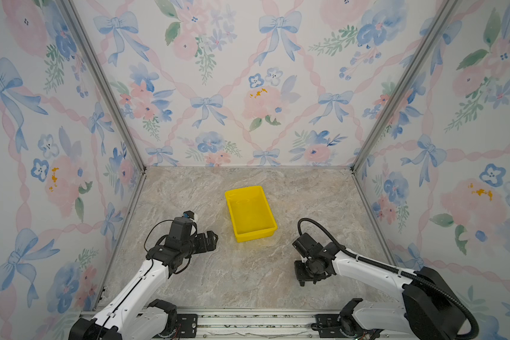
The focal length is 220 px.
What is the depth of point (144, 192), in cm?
112.6
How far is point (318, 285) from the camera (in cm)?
84.6
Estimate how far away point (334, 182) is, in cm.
116.1
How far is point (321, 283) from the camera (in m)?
0.847
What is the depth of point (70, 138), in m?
0.713
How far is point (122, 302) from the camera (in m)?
0.458
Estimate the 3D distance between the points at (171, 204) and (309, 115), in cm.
76.8
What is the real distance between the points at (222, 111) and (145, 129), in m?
0.386
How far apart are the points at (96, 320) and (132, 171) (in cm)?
87.9
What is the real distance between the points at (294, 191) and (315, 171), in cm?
19.7
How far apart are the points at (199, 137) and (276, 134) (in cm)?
38.6
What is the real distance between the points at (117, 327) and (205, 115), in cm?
85.5
